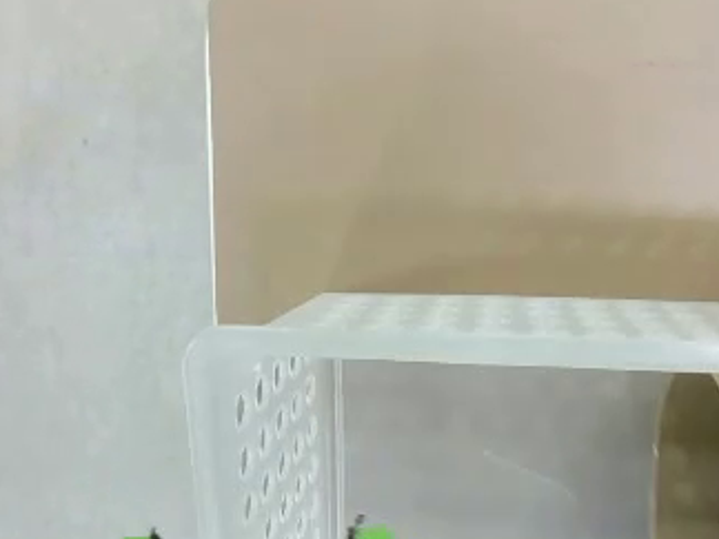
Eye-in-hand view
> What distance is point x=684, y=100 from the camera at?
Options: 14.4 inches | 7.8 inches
7.8 inches
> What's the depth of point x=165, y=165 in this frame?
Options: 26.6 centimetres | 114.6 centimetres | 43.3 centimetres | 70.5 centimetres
114.6 centimetres
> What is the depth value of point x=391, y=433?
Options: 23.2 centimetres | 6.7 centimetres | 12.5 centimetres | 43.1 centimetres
23.2 centimetres
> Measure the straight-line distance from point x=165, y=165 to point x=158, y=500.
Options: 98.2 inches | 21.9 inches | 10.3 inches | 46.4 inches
21.9 inches
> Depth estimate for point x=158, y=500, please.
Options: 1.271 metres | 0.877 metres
1.271 metres
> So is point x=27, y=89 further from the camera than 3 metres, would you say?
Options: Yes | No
No
